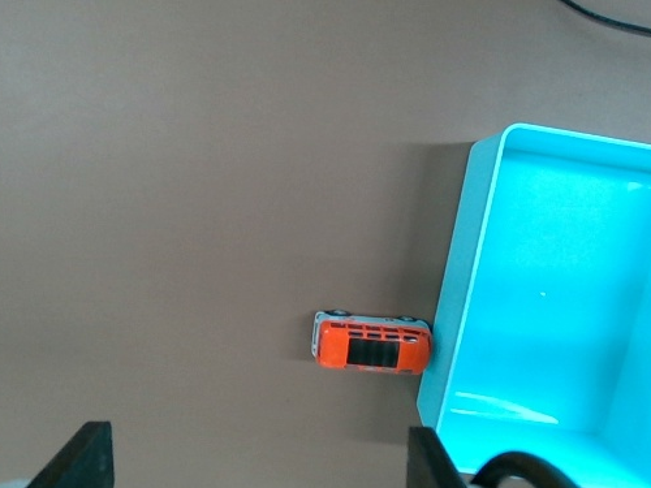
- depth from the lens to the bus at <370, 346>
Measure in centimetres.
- 50.0cm
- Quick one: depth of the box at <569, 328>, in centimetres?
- 56.6cm
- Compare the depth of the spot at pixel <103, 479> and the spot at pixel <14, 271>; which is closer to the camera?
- The spot at pixel <103, 479>
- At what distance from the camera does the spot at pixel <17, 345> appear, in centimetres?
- 53.0cm
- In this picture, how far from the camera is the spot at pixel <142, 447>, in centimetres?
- 55.7cm
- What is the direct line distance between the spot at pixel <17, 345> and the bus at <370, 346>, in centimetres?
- 38.3cm
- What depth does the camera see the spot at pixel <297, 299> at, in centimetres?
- 54.2cm
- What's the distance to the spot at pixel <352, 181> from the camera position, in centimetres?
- 52.6cm
